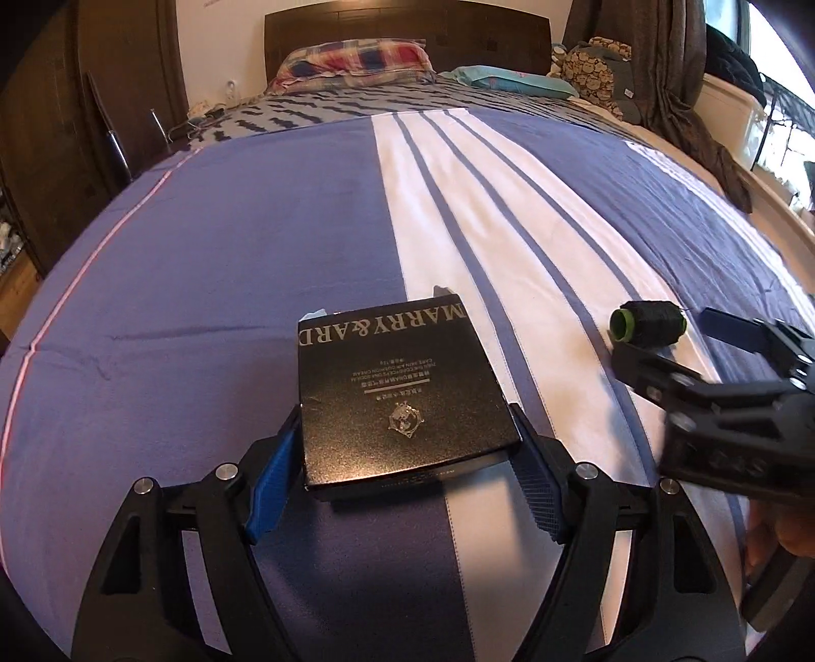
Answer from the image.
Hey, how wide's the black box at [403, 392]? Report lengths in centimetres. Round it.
Best guess: 7 centimetres.
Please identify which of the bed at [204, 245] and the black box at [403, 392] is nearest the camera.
That would be the black box.
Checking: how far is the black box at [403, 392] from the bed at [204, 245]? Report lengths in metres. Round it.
Around 0.23 metres.
